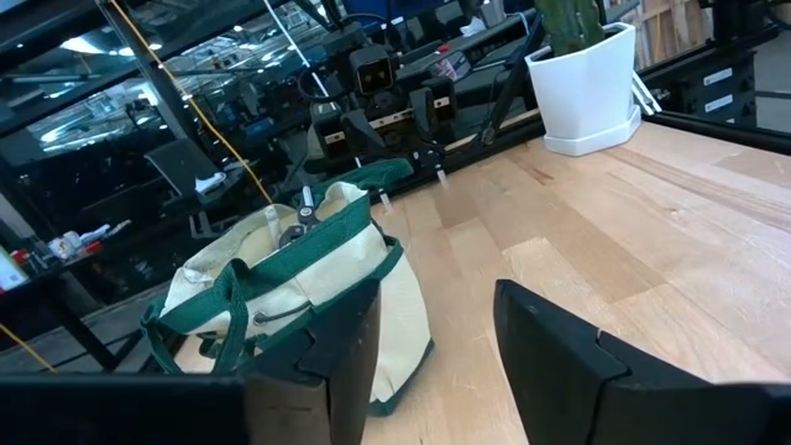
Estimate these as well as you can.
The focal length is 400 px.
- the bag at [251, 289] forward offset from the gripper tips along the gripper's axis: 0.137 metres
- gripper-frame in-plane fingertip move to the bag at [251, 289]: 0.108 metres left; 0.074 metres down
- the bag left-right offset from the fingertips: 0.108 metres left
